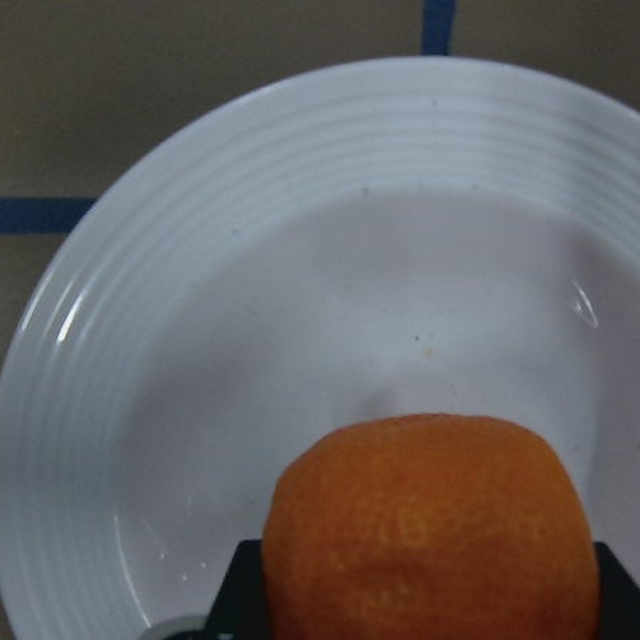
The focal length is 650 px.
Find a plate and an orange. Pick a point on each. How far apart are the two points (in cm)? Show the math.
Plate: at (390, 237), depth ≈ 18.3 cm
Orange: at (427, 546), depth ≈ 13.9 cm
Gap across the image ≈ 7.3 cm
Depth gap = 18.3 - 13.9 = 4.4 cm
Total distance = √(gap across the image² + depth gap²) = √(7.3² + 4.4²) = 8.5 cm
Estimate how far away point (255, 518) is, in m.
0.205
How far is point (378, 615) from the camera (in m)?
0.136
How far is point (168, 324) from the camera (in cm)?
17.8
